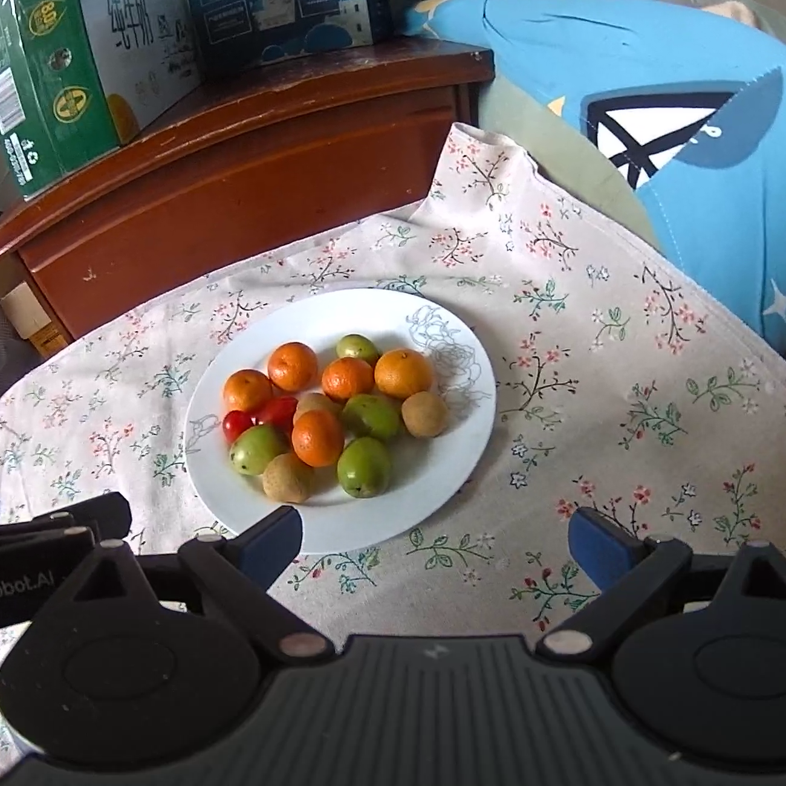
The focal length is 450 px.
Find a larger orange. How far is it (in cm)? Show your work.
Pixel: (318, 432)
Edge pixels: (317, 409), (317, 467)
Apparent size = 467 - 409 = 58 px
Physical size ≈ 3.1 cm
Depth = focal length × physical size / apparent size = 450 × 3.1 / 58 = 24.1 cm
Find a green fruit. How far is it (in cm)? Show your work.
Pixel: (365, 459)
Edge pixels: (363, 437), (363, 497)
Apparent size = 497 - 437 = 60 px
Physical size ≈ 3.2 cm
Depth = focal length × physical size / apparent size = 450 × 3.2 / 60 = 24.0 cm
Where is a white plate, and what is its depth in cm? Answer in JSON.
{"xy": [432, 470], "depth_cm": 24.5}
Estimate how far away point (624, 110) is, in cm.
19.9
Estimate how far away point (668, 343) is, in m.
0.237
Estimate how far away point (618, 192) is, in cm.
23.8
